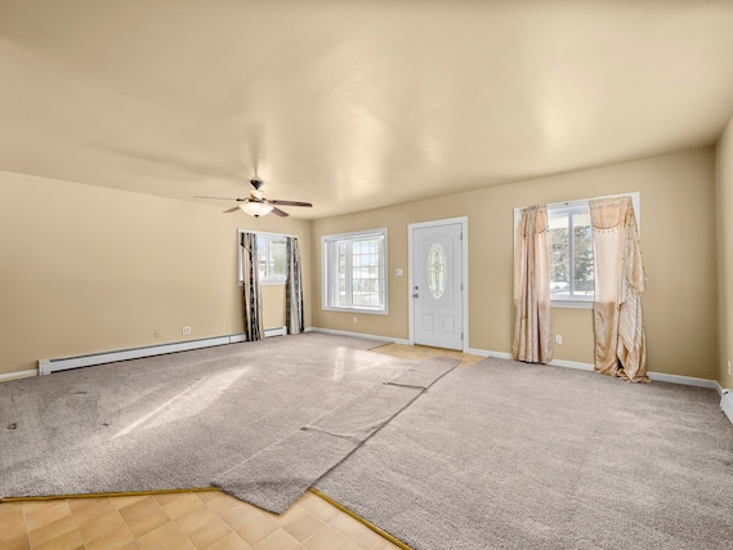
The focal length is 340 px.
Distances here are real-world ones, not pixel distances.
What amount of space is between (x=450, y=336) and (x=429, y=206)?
87.1 inches

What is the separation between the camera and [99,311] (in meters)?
4.97

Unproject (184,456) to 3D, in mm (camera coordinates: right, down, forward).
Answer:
(-1246, 1250, 2377)

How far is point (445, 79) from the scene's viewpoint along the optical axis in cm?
229

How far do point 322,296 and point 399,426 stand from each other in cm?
505

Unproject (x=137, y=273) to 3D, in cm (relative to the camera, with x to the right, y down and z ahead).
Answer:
(-350, -2, 531)

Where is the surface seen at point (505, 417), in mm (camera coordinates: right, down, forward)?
(1196, 1228, 2897)

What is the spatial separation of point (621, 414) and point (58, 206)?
6890mm

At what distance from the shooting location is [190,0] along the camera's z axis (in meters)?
1.66

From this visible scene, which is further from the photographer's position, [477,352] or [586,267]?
[477,352]

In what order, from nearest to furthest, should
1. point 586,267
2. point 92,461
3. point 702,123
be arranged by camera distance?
point 92,461
point 702,123
point 586,267

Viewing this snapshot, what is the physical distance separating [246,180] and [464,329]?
12.7 ft

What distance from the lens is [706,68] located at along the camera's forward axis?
2.17 meters

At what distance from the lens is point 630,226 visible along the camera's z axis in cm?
385

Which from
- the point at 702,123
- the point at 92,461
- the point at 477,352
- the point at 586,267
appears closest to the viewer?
the point at 92,461

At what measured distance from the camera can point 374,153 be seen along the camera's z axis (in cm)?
370

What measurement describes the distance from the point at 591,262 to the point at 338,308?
15.4 feet

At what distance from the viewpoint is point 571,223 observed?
4410mm

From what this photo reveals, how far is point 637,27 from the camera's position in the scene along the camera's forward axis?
181 cm

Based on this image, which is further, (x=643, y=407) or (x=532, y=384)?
(x=532, y=384)

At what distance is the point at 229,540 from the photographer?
1618mm

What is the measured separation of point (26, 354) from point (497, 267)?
633 cm

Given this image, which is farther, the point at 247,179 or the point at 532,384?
the point at 247,179
